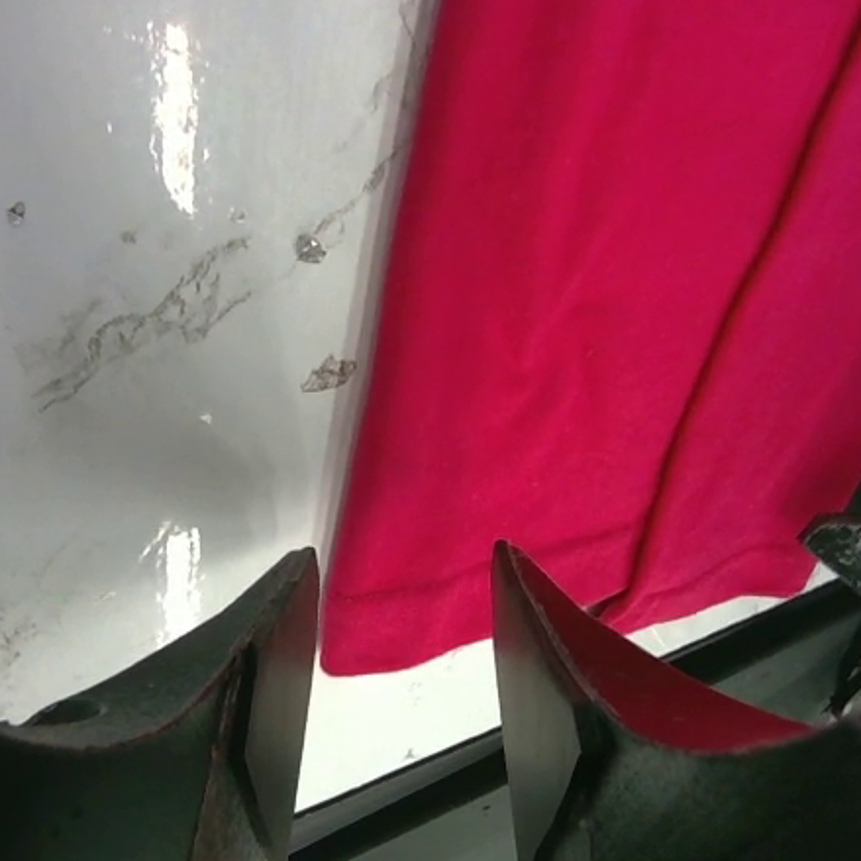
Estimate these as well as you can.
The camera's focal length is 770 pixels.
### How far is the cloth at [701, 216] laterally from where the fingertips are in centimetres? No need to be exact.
right: 7

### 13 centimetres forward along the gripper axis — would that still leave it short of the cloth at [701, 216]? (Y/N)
N.

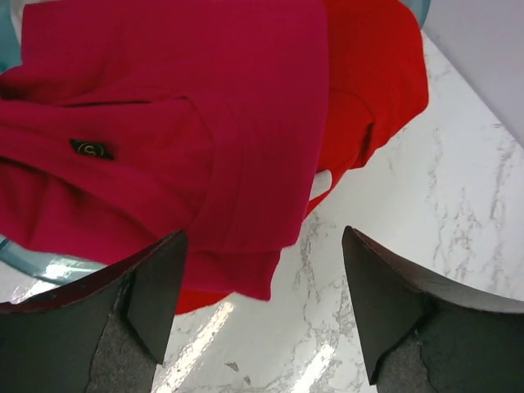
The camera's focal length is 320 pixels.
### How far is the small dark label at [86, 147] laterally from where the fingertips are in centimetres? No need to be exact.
left: 10

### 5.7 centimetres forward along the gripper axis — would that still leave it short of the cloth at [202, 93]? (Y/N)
Y.

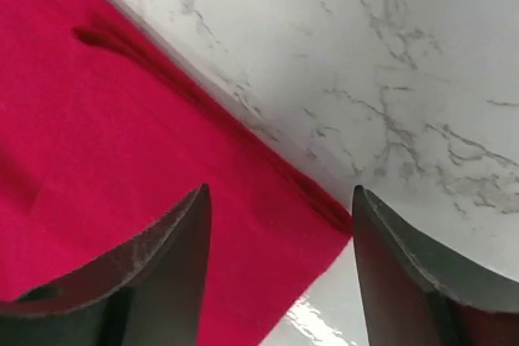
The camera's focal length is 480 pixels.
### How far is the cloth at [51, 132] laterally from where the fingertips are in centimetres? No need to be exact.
left: 10

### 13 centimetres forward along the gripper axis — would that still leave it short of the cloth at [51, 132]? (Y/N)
N.

